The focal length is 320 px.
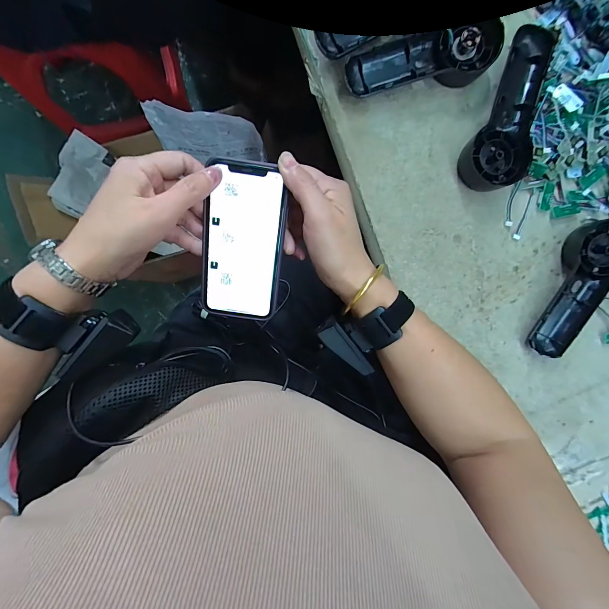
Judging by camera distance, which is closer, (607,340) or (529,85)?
(529,85)

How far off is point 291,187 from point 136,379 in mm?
226

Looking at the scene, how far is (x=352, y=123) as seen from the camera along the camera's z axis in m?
0.330

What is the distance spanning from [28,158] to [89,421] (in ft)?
3.804

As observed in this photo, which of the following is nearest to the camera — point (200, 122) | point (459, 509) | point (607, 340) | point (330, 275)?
point (459, 509)

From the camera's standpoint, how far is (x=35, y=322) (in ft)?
0.771

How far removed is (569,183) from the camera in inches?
13.54

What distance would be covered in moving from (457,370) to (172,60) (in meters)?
1.070

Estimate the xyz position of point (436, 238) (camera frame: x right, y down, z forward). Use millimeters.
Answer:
(143, -71, 344)

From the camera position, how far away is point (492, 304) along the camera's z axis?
1.149ft

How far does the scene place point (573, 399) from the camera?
1.184ft

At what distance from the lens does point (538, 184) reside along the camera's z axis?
0.341 metres

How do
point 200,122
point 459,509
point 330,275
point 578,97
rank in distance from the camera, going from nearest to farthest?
1. point 459,509
2. point 330,275
3. point 578,97
4. point 200,122

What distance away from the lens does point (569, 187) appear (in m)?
0.344

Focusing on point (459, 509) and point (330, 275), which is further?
point (330, 275)

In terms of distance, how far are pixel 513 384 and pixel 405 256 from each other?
7.50 inches

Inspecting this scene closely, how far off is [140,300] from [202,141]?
0.611m

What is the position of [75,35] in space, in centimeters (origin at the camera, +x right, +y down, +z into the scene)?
(-38.9, -45.7, 54.1)

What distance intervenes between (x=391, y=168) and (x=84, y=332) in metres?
0.329

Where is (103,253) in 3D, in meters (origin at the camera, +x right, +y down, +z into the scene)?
(-0.149, -0.038, 0.236)

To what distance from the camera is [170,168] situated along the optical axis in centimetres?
27.6

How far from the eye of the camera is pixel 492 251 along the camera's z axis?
1.132 ft

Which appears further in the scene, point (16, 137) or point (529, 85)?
point (16, 137)
